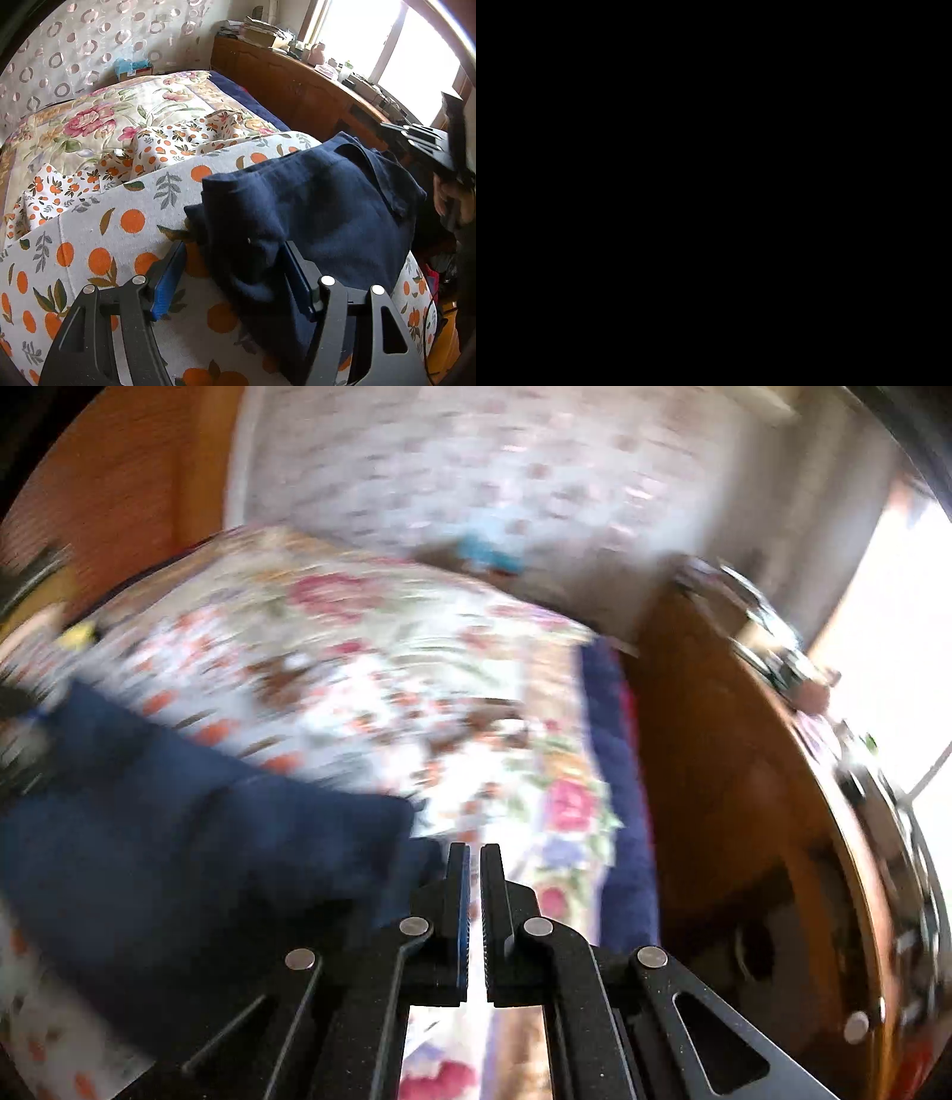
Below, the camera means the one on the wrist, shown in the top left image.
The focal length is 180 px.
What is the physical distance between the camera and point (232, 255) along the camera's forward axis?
0.109 metres

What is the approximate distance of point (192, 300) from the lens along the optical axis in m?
0.105

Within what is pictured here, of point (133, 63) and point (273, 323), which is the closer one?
point (273, 323)

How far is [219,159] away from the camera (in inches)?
7.08

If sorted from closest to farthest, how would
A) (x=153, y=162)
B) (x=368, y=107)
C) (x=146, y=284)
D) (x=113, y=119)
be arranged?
(x=146, y=284)
(x=153, y=162)
(x=113, y=119)
(x=368, y=107)

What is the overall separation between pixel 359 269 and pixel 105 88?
124.3 cm

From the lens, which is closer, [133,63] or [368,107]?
[368,107]

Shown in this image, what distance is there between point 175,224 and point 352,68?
64.45 inches

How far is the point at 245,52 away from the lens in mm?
1206

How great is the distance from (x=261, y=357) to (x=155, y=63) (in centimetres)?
189.8

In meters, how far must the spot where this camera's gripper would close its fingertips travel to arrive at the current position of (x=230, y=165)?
0.085

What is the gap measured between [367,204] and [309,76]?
125.3cm

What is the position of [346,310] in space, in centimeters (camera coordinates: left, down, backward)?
(-4.4, 4.3, -5.2)

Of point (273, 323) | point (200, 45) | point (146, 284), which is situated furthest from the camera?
point (200, 45)

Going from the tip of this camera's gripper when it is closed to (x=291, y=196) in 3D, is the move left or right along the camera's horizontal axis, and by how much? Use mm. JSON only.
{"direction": "right", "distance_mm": 43}

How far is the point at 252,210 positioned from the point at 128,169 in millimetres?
460

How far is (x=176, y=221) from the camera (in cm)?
13.4

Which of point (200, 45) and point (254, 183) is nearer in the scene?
point (254, 183)

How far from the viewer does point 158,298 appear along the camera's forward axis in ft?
0.227

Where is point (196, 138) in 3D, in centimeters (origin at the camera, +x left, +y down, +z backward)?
(11.2, -19.2, -53.7)

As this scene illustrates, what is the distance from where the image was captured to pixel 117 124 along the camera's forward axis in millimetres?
555

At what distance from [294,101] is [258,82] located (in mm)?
379

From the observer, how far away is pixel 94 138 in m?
0.492

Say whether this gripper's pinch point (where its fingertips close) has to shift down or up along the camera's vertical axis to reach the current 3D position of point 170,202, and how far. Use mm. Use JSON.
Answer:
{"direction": "up", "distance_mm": 33}

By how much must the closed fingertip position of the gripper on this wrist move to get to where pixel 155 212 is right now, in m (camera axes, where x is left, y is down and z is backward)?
(0.060, -0.025, -0.003)

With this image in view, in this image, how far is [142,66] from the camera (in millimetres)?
1098

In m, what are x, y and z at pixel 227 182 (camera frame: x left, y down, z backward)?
(0.003, -0.010, -0.101)
